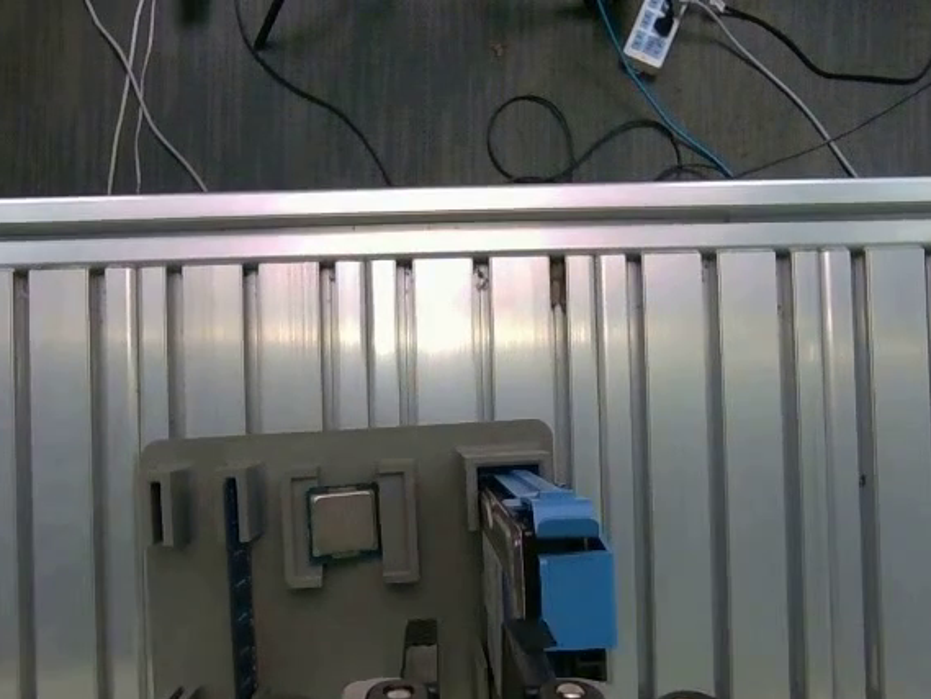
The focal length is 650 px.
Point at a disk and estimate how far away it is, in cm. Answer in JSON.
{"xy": [558, 565], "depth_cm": 17.6}
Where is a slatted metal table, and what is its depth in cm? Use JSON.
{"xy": [730, 493], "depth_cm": 33.8}
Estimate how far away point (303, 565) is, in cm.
31.7
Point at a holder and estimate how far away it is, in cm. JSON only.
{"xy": [339, 629], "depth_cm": 32.4}
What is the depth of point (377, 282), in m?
0.34
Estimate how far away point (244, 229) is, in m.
0.34
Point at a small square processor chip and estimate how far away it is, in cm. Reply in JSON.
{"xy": [346, 524], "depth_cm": 31.7}
